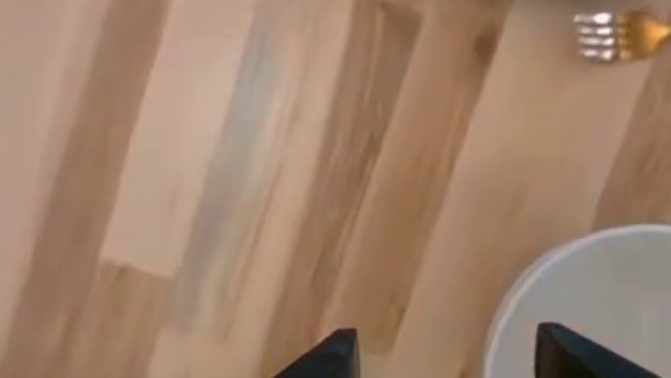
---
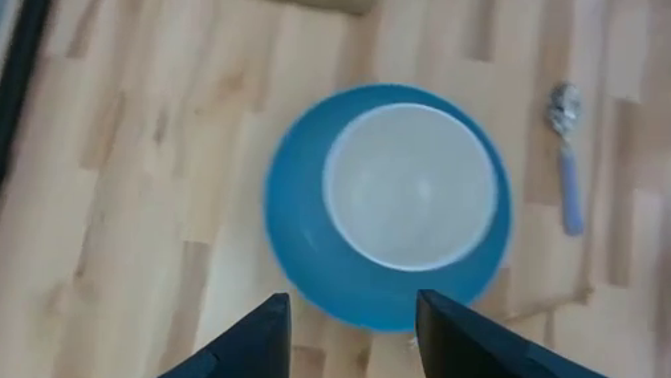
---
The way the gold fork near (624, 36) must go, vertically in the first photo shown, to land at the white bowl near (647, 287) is down.
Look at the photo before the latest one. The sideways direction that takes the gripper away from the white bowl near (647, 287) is left.
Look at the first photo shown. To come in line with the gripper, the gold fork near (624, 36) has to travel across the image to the left.
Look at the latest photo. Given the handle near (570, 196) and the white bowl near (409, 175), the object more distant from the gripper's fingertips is the handle.
